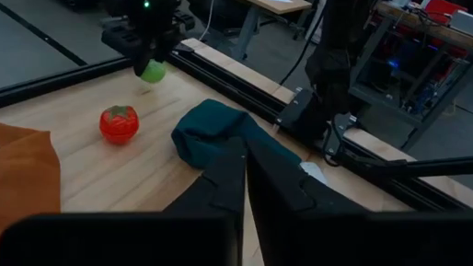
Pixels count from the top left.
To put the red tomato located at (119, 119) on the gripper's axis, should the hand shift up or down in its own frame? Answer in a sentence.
To aim directly at the red tomato located at (119, 119), the end effector must shift, in its own frame, down.
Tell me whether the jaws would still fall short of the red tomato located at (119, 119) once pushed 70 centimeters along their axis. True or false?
false
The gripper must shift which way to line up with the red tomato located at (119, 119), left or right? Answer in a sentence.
With the gripper as reference, the red tomato located at (119, 119) sits to the left.
